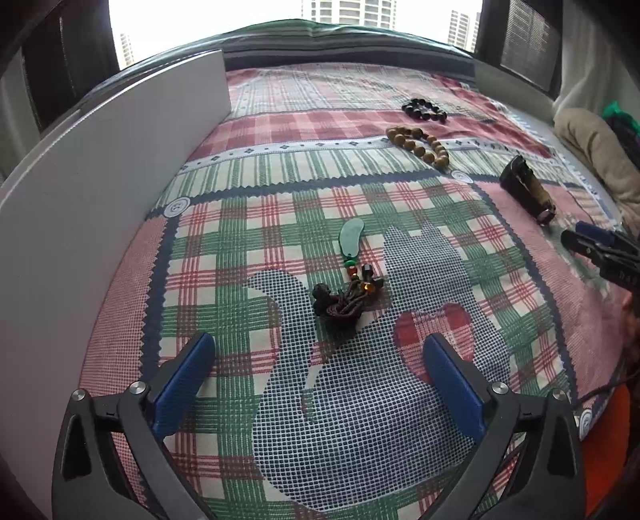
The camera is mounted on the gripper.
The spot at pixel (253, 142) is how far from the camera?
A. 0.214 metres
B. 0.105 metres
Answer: A
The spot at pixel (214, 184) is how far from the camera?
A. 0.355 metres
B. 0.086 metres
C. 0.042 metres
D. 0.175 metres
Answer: D
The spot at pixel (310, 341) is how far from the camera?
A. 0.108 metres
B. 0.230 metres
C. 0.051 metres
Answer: A
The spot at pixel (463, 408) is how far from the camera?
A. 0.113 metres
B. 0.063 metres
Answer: B
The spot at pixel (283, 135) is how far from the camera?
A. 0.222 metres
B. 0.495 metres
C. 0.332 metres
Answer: A
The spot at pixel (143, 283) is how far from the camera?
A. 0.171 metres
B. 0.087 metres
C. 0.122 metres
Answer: C
